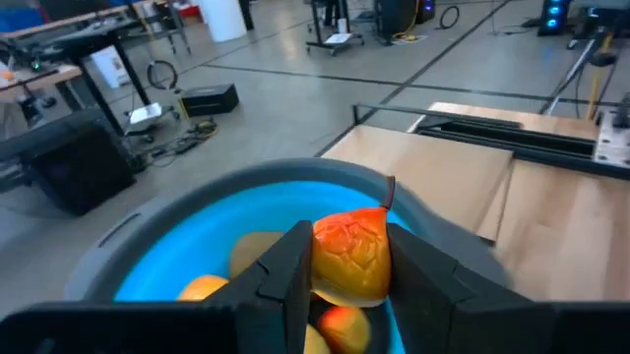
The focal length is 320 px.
Between pixel [16, 305] and the small red-orange fruit located at [349, 258], the distance is 2.29 m.
Between pixel [297, 160] and the small red-orange fruit located at [349, 258], the object deeper in the scene is pixel [297, 160].
Pixel [95, 233] lies at roughly 2.01 m from the camera.
